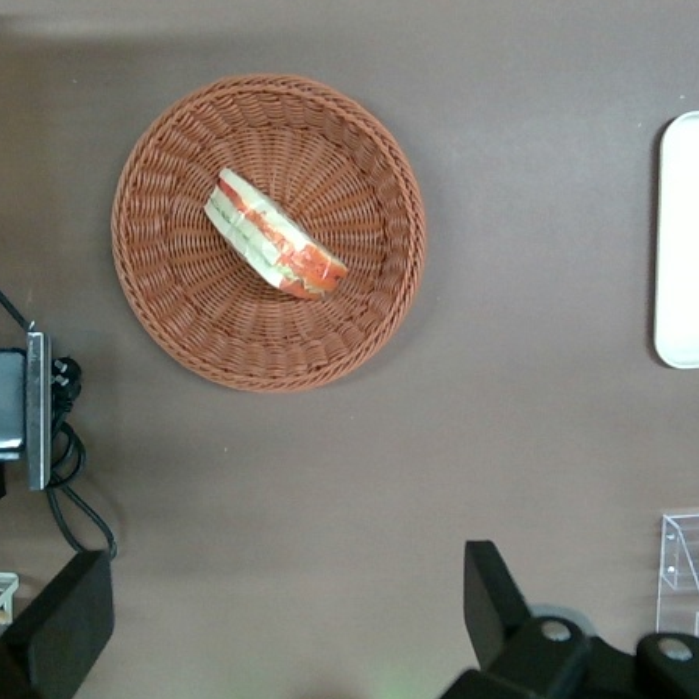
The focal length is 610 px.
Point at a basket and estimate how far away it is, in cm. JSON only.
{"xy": [306, 145], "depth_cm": 59.9}
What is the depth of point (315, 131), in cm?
59.2
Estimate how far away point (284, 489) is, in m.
0.662
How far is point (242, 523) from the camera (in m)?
0.666
